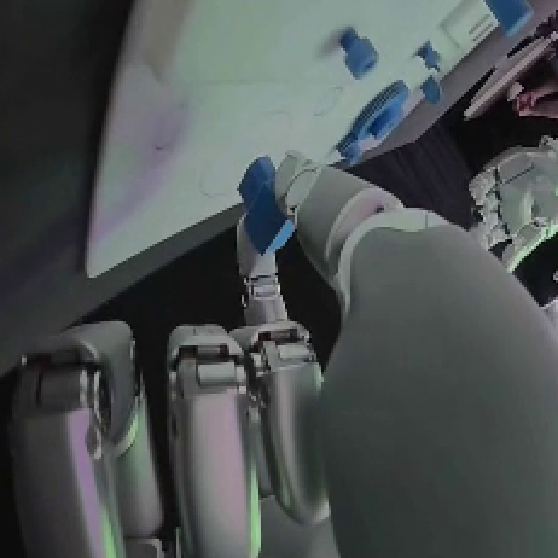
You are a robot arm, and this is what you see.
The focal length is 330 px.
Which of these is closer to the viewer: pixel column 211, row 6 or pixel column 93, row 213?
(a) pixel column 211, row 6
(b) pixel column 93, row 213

a

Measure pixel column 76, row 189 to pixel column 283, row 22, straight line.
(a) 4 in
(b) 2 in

a

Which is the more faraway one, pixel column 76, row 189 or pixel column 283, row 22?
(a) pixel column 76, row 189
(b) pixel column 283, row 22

a

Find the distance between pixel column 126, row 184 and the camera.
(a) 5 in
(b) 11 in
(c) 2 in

a

